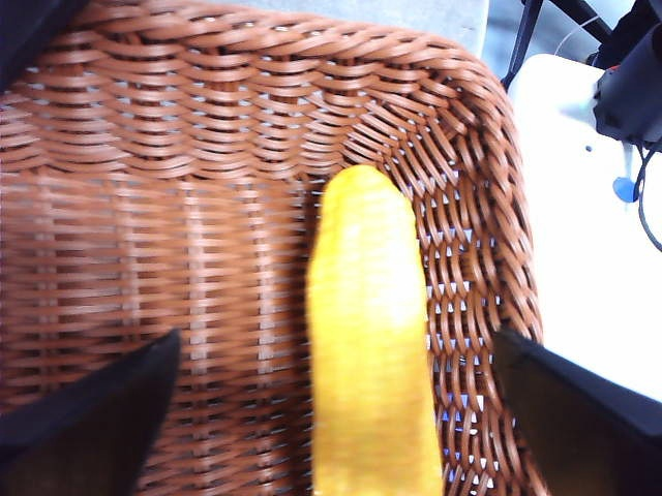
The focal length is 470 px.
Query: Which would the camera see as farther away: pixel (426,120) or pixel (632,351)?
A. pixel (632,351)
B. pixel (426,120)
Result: A
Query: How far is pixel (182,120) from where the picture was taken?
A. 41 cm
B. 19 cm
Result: B
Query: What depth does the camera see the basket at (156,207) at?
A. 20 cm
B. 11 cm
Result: A
